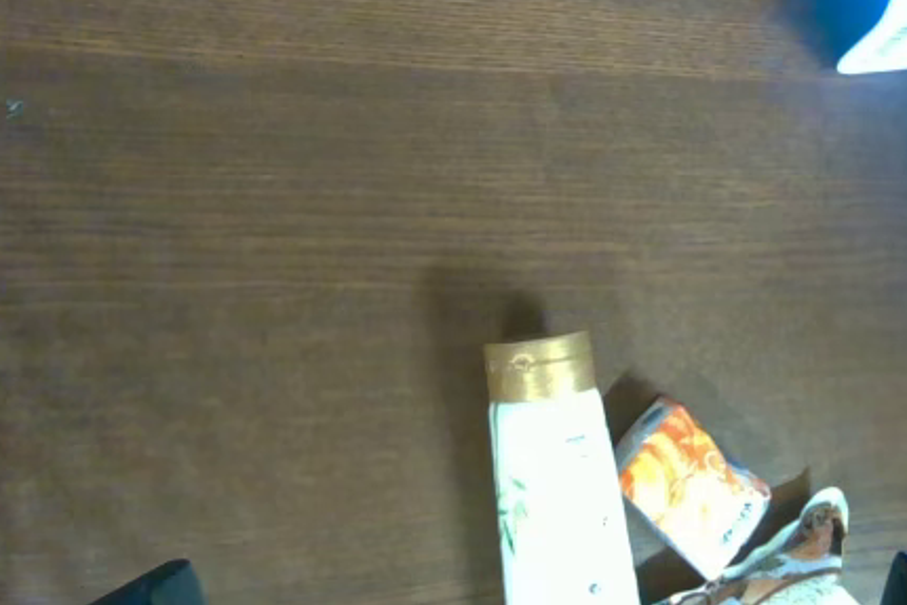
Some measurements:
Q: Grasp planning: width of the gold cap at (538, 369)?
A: 24 millimeters
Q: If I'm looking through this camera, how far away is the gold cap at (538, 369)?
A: 288 millimeters
